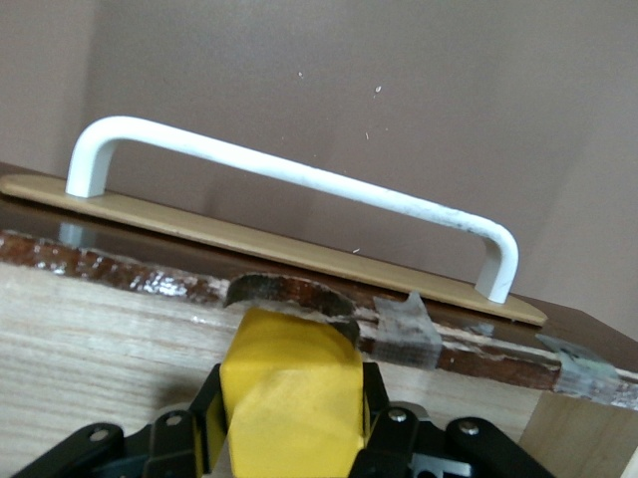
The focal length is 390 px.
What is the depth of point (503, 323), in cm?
13.8
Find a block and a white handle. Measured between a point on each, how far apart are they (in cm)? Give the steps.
Block: pixel (292, 397), depth: about 13.1 cm
White handle: pixel (290, 175), depth: about 13.1 cm
Offset in the image plane: about 7.6 cm
Depth offset = 13.1 - 13.1 = 0.0 cm
Distance = sqrt(offset in the image plane^2 + depth offset^2) = sqrt(7.6^2 + 0.0^2) = 7.6 cm
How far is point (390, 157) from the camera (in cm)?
28.3
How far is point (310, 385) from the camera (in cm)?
13.0
